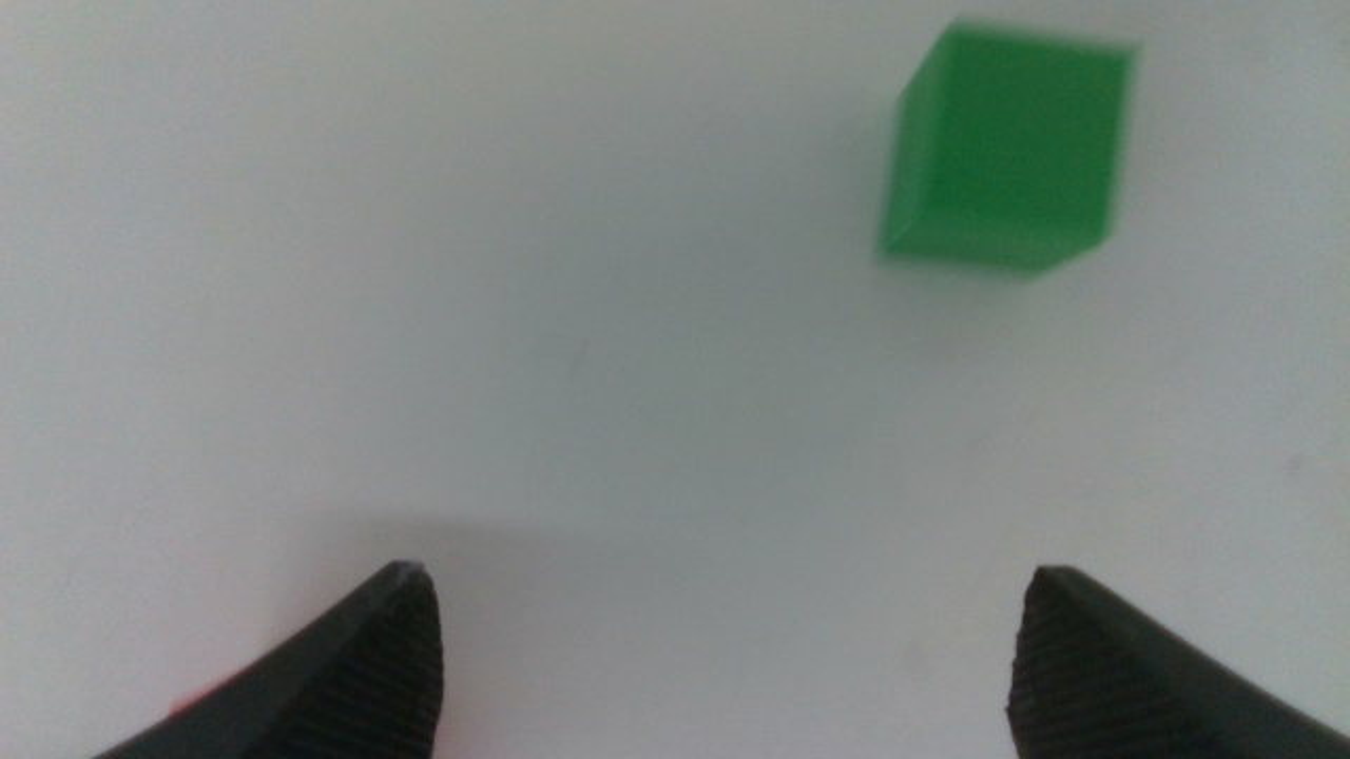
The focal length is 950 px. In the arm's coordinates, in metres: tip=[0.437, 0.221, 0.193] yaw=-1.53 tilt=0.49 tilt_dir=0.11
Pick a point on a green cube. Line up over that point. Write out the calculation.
Green cube: pixel (1011, 148)
Where the gripper would land: (718, 556)
Gap right in the image ≈ 0.074 m
Gap up in the image ≈ 0.108 m
Image right, in the arm's axes = (cos(yaw), sin(yaw)) = (cos(-1.53), sin(-1.53)) = (0.041, -0.999)
Image up, in the arm's axes = (-sin(yaw), cos(yaw)) = (0.999, 0.041)
Move = gap right * image right + gap up * image up = 0.074 * (0.041, -0.999) + 0.108 * (0.999, 0.041) = (0.111, -0.069) m
Goal = tip + move = (0.437, 0.221) + (0.111, -0.069) = (0.548, 0.152) m
Distance to move = sqrt(0.111^2 + (-0.069)^2) = 0.131 m
Lined up already (within 0.02 m)? 0.131 >= 0.02, so no
